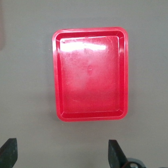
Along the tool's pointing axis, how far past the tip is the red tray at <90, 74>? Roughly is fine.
About 430 mm.
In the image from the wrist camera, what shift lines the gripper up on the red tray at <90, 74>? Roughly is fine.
74 mm right and 54 mm up, roughly.
